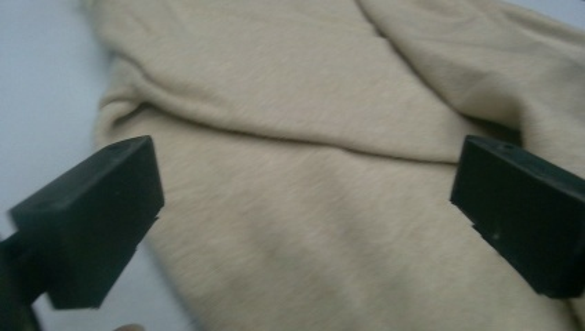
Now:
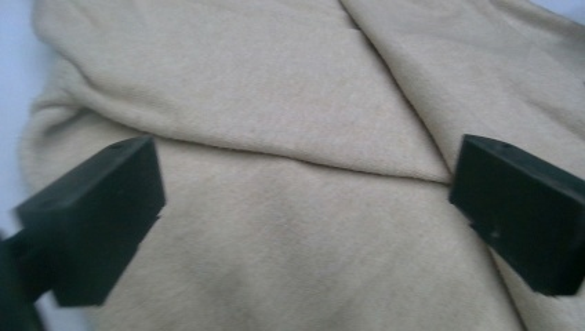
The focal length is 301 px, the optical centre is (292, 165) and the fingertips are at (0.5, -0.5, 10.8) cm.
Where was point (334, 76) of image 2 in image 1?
[365, 77]
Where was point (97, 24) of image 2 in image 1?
[150, 31]
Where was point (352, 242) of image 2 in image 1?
[400, 218]
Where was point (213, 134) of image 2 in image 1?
[263, 125]
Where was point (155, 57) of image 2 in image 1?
[203, 59]
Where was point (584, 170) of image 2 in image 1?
out of view
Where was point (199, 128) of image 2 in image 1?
[251, 120]
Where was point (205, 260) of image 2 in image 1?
[271, 232]
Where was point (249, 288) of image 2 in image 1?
[311, 257]
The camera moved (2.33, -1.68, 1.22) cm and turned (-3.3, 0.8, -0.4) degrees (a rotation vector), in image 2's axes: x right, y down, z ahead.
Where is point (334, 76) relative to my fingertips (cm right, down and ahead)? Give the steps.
In image 1: (365, 77)
Lens distortion: small
Without the rotation = (365, 77) rotated by (3.3, -0.8, 0.4) degrees = (363, 59)
Shift in x = 363 - 334 = 29 px
Pixels from centre = 363 - 292 = 71 px
Depth = (focal length · move right - pixels from centre · move ahead) / shift = (301 · 2.33 - 71 · 1.22) / 29 = (701.33 - 86.62) / 29 = 614.71 / 29 = 21.2 cm
Right of the camera = (x - centre x) · depth / focal length = (334 - 292) · 21.2 / 301 = 3.0 cm
Down from the camera = (y - centre y) · depth / focal length = (76 - 165) · 21.2 / 301 = -6.3 cm
From the fingertips = (right, down, depth) - fingertips = (3.0, -6.3, 21.2) - (0.5, -0.5, 10.8) = (2.5, -5.8, 10.4) cm
Would the fingertips close on that exact spot? no
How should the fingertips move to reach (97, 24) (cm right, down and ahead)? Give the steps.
In image 1: (150, 31)
Lens distortion: small
Without the rotation = (150, 31) rotated by (3.3, -0.8, 0.4) degrees = (142, 8)
Shift in x = 142 - 97 = 45 px
Pixels from centre = 142 - 292 = -150 px
Depth = (focal length · move right - pixels from centre · move ahead) / shift = (301 · 2.33 - (-150) · 1.22) / 45 = (701.33 - (-183)) / 45 = 884.33 / 45 = 19.7 cm
Right of the camera ≈ -13.0 cm
Down from the camera ≈ -9.4 cm
From the fingertips = (right, down, depth) - fingertips = (-13.0, -9.4, 19.7) - (0.5, -0.5, 10.8) = (-13.5, -8.9, 8.9) cm
Would the fingertips close on that exact spot? no
